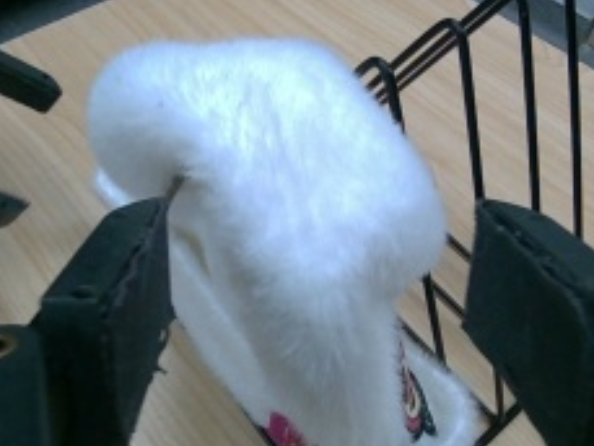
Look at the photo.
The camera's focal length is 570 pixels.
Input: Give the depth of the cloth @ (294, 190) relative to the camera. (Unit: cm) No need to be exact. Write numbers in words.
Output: thirteen centimetres
